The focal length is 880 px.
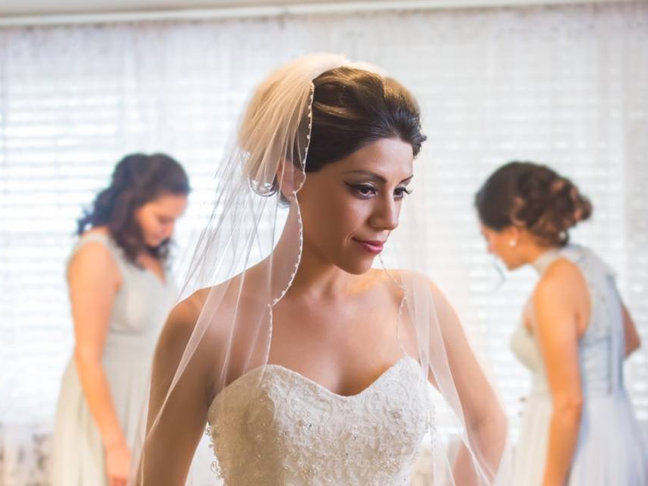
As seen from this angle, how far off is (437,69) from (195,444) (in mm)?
2851

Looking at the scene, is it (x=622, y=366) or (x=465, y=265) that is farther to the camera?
(x=622, y=366)

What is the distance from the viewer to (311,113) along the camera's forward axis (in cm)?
153

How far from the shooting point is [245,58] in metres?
4.24

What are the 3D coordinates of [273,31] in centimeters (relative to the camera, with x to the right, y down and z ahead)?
(-25, -102, 424)

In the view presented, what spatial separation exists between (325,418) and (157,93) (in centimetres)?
303

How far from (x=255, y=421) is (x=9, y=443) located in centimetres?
313

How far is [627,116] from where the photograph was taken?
4.04m

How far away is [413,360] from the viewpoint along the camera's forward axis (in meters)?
1.70

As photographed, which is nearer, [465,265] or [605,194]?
[465,265]

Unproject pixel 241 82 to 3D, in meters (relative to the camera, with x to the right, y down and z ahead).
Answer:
(-0.40, -0.77, 4.24)

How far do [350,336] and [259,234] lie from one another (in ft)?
0.85

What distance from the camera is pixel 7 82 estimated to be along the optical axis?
174 inches

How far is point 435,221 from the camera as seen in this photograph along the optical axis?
321cm

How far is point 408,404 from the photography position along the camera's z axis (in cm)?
162

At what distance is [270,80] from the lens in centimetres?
163

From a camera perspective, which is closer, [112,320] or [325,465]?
[325,465]

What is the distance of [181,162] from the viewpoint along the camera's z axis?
4242mm

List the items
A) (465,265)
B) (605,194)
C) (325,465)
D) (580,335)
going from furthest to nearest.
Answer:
(605,194) > (580,335) > (465,265) > (325,465)

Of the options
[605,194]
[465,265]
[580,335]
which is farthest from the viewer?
[605,194]

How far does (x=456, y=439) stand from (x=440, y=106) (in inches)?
103

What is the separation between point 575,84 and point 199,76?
1.79 meters

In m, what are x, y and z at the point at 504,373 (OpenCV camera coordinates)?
(0.83, 0.60, 4.05)
